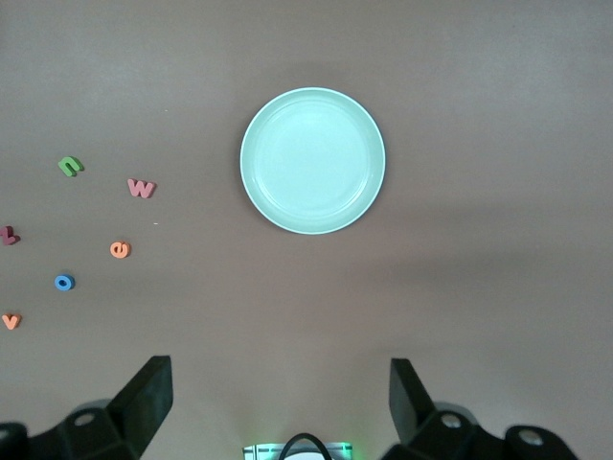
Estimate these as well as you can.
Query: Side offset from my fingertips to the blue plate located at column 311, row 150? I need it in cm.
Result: 1.8 cm right
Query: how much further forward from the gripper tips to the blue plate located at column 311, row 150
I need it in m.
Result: 0.374 m
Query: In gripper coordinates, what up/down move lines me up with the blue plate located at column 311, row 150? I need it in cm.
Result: 13.0 cm up
